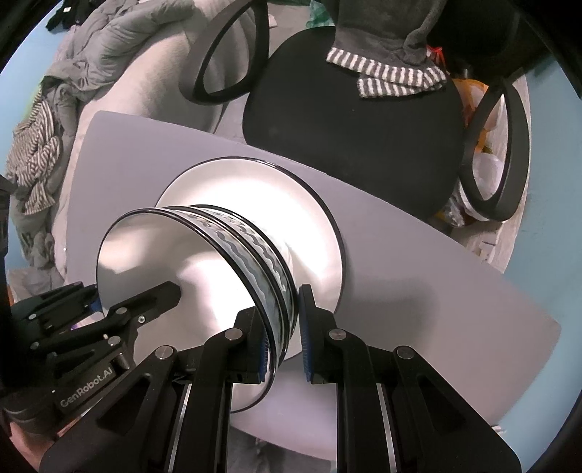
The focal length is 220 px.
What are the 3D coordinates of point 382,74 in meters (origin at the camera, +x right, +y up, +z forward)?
(0.203, 0.327, 0.332)

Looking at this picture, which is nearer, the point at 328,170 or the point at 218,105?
the point at 328,170

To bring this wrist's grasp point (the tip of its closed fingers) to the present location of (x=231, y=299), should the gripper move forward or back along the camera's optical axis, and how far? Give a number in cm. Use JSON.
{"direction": "forward", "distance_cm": 2.1}

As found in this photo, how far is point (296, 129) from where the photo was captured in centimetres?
40.7

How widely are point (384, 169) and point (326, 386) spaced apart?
0.373 meters

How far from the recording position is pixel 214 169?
0.163 m

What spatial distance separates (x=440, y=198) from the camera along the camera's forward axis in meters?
0.361

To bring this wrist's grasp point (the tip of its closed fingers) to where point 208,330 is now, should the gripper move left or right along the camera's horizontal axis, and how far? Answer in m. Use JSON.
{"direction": "left", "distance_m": 0.055}

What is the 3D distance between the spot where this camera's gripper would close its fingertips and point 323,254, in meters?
0.045

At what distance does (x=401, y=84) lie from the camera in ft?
1.079

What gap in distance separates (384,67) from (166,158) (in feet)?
1.446

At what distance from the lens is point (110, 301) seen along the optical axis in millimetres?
107

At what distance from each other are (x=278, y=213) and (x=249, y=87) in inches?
15.88

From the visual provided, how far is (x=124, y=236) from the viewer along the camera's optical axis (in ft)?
0.326

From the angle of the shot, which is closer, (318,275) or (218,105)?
(318,275)

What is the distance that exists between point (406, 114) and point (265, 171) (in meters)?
0.382

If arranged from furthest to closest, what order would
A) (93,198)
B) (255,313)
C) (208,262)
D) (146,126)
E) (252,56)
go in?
(252,56) → (93,198) → (146,126) → (208,262) → (255,313)

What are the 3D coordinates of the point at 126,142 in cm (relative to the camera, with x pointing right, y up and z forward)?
(-21.5, 13.0, 23.6)

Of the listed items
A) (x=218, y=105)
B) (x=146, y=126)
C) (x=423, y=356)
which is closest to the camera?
(x=423, y=356)

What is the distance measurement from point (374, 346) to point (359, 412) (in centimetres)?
18.5

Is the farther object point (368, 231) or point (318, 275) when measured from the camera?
point (368, 231)

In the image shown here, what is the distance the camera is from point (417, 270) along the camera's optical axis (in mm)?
180

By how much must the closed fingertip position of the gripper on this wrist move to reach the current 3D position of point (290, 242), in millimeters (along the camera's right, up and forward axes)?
(5, 32, 32)

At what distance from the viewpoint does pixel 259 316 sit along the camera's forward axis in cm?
8.9

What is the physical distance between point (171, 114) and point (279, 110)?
1.728 feet

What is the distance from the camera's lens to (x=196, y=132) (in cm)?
21.2

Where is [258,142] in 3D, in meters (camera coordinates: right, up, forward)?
(-0.050, 0.196, 0.441)
